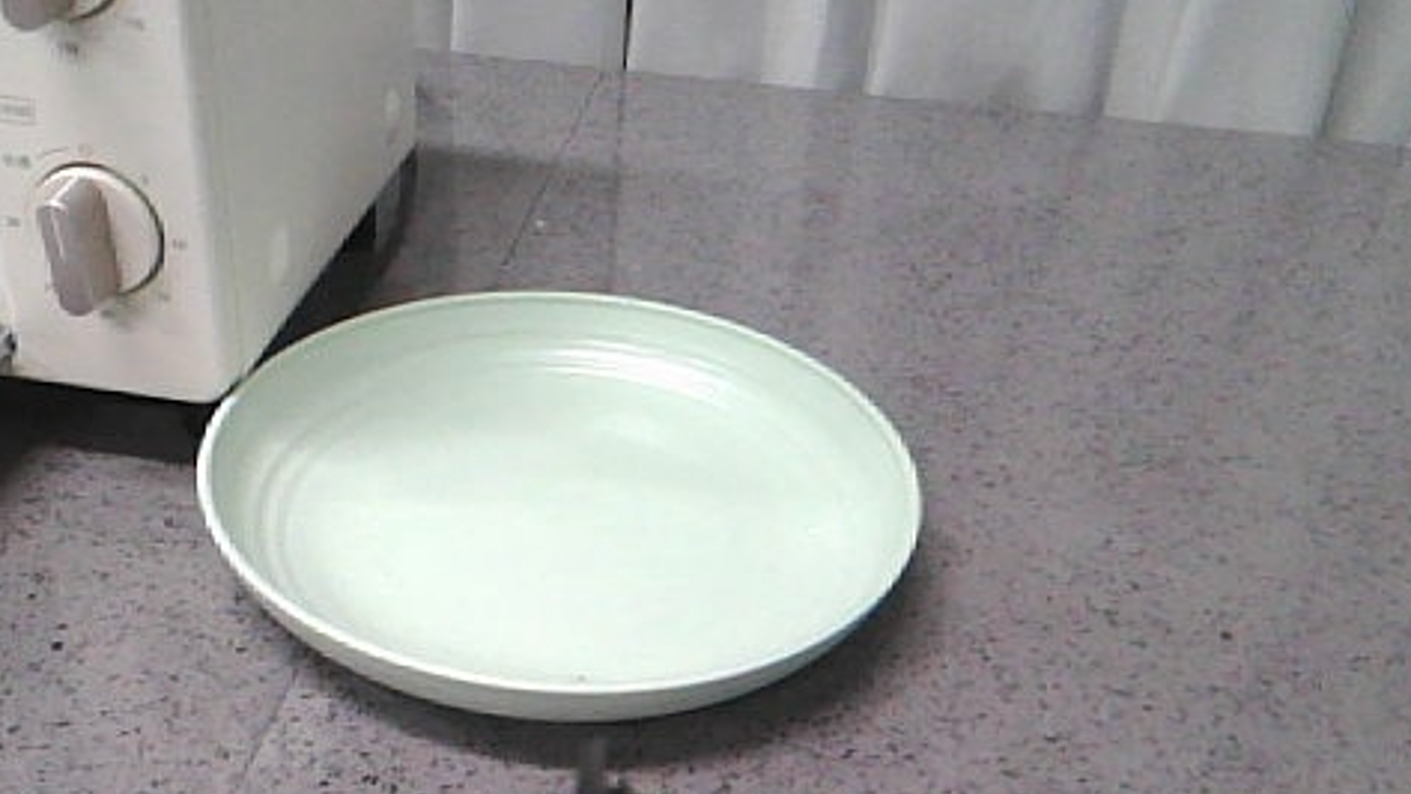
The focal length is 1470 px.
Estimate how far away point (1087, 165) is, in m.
0.668
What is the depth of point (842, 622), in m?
0.349
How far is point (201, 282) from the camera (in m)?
0.396
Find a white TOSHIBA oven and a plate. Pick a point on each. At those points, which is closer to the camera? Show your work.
White TOSHIBA oven: at (90, 88), depth ≈ 36.9 cm
Plate: at (556, 505), depth ≈ 42.6 cm
Comparison: 36.9 < 42.6
Answer: white TOSHIBA oven
